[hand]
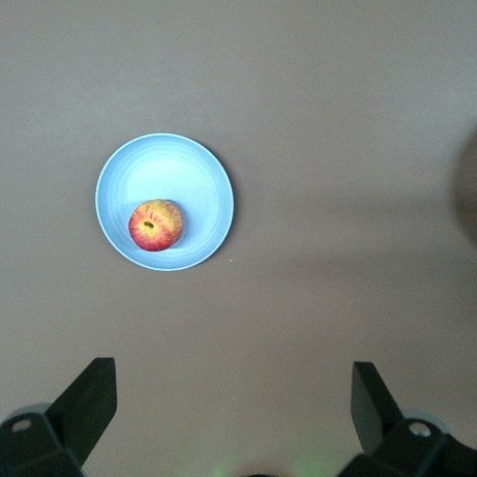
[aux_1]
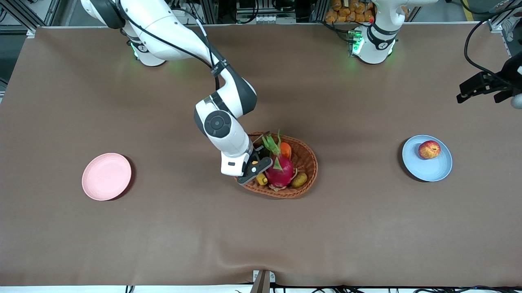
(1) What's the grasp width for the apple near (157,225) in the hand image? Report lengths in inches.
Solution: 2.9 inches
